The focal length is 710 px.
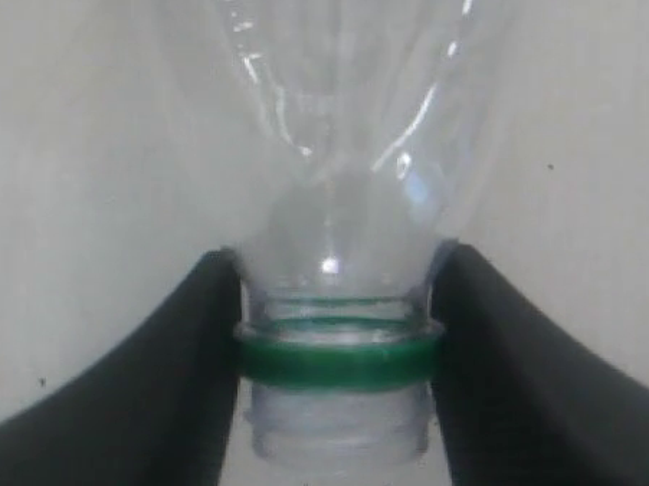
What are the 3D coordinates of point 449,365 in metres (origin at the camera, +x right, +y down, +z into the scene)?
(0.020, 0.019, 0.113)

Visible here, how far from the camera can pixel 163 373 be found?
86mm

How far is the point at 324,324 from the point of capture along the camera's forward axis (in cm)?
11.0

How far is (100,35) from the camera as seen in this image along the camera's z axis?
0.14 metres

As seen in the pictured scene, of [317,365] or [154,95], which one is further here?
[154,95]

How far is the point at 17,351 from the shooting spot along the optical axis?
143mm

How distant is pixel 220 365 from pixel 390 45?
7.0cm

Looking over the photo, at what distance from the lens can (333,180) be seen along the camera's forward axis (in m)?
0.13

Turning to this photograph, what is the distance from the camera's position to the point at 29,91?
0.14 m

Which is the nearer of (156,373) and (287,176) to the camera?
(156,373)

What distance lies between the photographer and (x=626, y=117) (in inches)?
5.65

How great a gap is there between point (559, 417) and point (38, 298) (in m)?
0.11

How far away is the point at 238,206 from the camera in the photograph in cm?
14.0

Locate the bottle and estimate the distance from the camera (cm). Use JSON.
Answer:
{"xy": [336, 75], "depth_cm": 13.6}

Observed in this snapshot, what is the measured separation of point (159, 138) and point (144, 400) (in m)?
0.07

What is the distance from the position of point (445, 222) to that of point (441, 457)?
0.149 feet

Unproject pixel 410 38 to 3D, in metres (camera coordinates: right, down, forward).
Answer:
(0.017, -0.041, 0.137)
